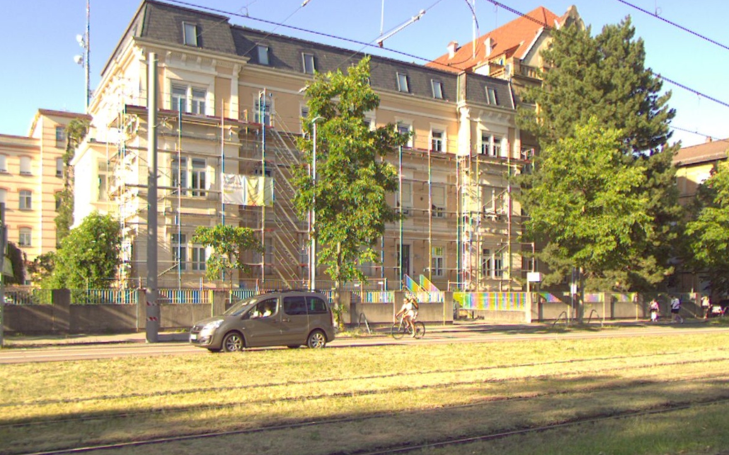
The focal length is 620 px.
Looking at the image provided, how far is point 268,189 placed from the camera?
3739 cm

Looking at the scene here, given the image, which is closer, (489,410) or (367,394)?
(489,410)

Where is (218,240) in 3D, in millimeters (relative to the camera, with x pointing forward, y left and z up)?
(30706, 7360, -585)

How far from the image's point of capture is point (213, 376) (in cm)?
1119

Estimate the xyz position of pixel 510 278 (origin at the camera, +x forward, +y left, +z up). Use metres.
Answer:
(50.01, -11.31, -3.90)

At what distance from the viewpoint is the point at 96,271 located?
31.5 meters

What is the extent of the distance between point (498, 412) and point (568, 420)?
0.82 metres

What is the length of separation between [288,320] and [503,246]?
33.9 m

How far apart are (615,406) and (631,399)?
2.84 feet

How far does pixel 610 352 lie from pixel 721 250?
3220 centimetres

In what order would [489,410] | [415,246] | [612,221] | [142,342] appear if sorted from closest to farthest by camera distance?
[489,410]
[142,342]
[612,221]
[415,246]

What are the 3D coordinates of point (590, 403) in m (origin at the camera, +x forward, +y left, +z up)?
(8.66, -3.04, -2.31)

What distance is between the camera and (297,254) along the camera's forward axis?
4051 centimetres

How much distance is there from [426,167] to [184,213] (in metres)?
19.1

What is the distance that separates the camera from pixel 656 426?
22.4 ft

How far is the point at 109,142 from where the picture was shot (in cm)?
3720

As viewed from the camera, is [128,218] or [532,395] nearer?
[532,395]

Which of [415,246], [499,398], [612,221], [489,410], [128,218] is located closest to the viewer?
[489,410]

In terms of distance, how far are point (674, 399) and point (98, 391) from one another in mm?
8323

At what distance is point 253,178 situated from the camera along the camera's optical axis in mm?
36900

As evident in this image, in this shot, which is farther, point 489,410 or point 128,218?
point 128,218

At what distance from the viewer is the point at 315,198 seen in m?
26.0

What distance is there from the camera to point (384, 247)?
44401mm
